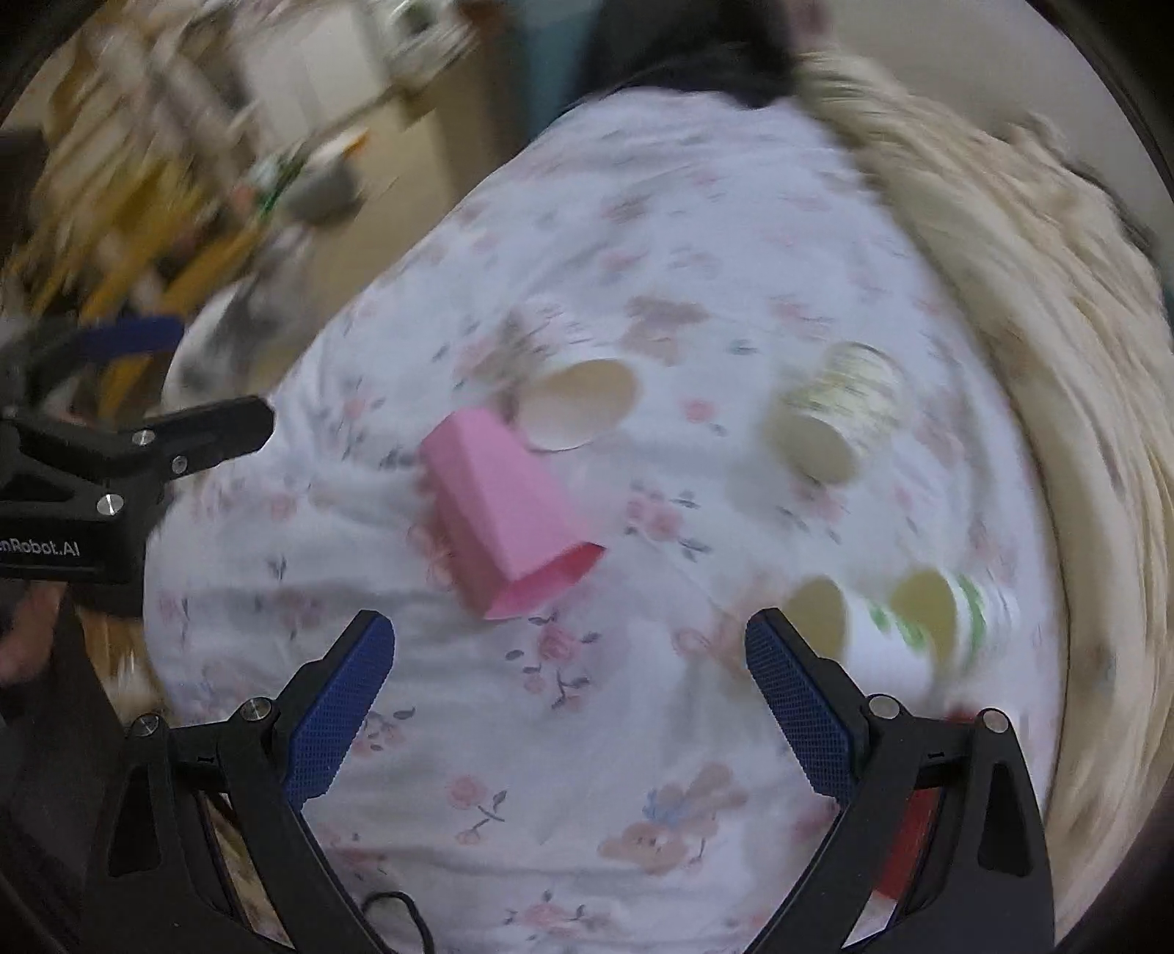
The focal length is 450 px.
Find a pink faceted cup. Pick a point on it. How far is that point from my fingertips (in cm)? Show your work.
Where the fingertips would meet: pixel (573, 612), depth: about 12.9 cm
Pink faceted cup: pixel (507, 522), depth: about 19.4 cm
Forward = object depth - fingertip depth = 19.4 - 12.9 = 6.5 cm
Right of the fingertips: about -2.8 cm
Down from the fingertips: about -2.2 cm
Distance = sqrt(forward^2 + right^2 + down^2) = sqrt(6.5^2 + (-2.8)^2 + (-2.2)^2) = 7.4 cm
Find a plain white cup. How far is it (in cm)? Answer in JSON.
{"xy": [855, 635], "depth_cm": 15.8}
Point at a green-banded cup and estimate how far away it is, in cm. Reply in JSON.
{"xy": [947, 617], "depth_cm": 16.5}
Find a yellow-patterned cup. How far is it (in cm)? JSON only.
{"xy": [841, 412], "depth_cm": 21.6}
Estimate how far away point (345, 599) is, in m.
0.23
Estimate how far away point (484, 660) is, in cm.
22.4
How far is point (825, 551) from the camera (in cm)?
24.1
